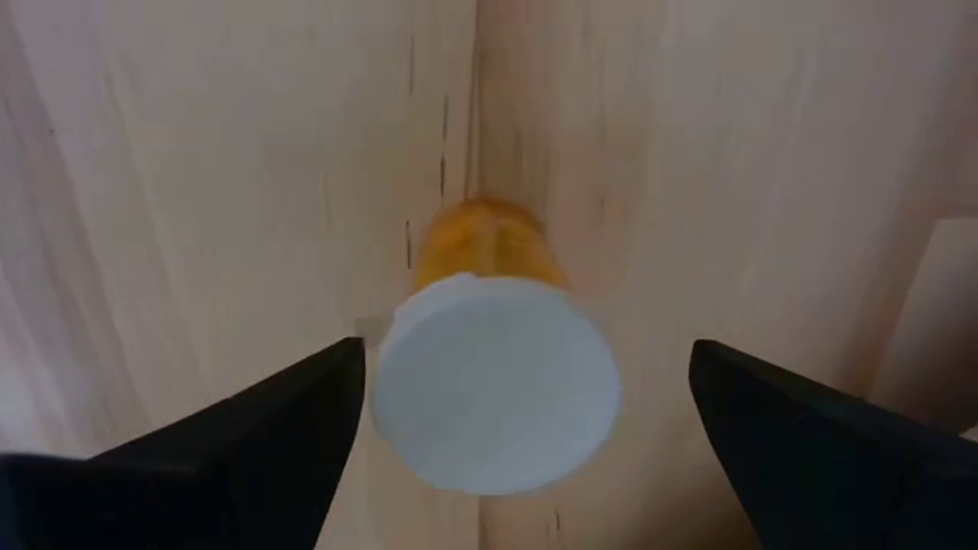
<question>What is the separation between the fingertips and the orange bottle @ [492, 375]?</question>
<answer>My estimate: 28 millimetres.</answer>
